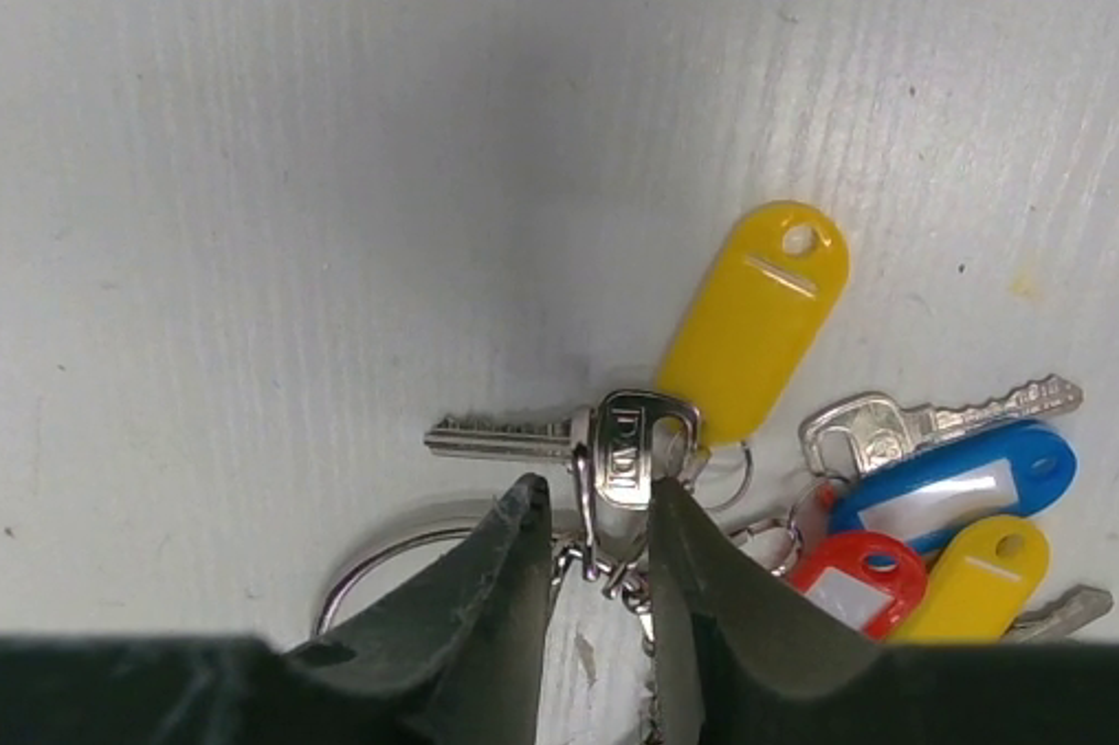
Grasp planning: width of the long yellow tag at pixel (777, 278)?
approximately 23 millimeters
the depth at the silver key at pixel (884, 434)?
approximately 167 millimeters
Work out how far the long yellow tag at pixel (777, 278) is from the camera's viewpoint.
approximately 153 millimeters
What would the long yellow tag at pixel (777, 278) measure tip to tip?
approximately 42 millimeters
Judging from the image, how far is the red-tagged key at pixel (865, 576) from the silver key at pixel (884, 434)?
approximately 28 millimeters
